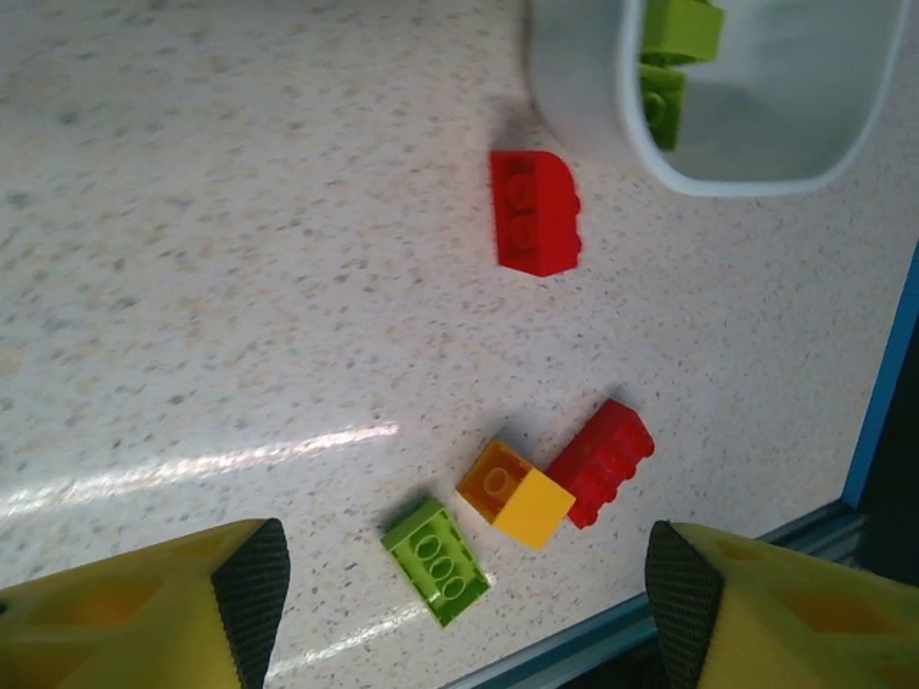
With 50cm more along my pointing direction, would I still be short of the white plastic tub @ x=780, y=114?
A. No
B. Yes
A.
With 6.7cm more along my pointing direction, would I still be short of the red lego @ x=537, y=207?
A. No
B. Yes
B.
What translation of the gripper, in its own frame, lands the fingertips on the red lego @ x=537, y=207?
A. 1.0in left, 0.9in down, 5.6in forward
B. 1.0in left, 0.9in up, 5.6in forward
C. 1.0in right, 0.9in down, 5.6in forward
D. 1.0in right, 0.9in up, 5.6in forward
D.
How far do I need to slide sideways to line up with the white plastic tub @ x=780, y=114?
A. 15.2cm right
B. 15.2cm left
A.
